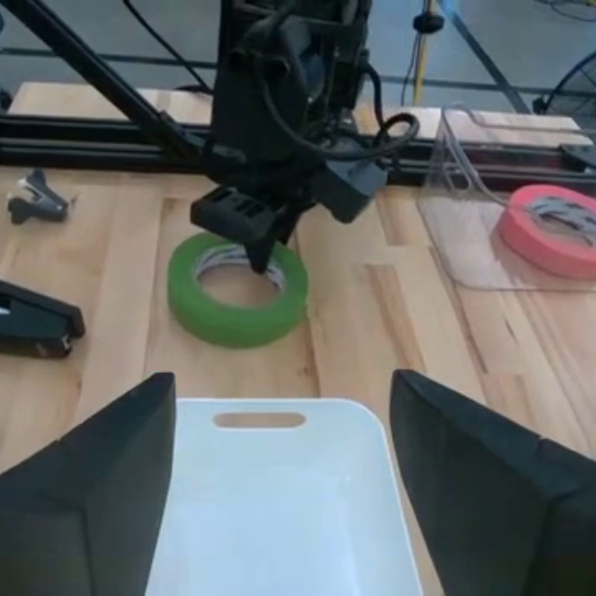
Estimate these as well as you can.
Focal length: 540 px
### In the wrist camera, up or down from the end effector centerline, how far is the white tray at pixel [283, 523]? Round it. Tell me briefly.
Go 8 inches down.

### You're trying to reach the green tape roll at pixel [229, 325]. Move left or right? Tell me briefly.
I'd say left.

### How far forward, along the gripper's axis, is the white tray at pixel [283, 523] from the tips of the jaws? Round it. Tell me briefly.
7 inches more.

### How far is the green tape roll at pixel [229, 325] in front of your fingers, counting only the direction they point? Round it. Tell me briefly.
It's 12 inches.

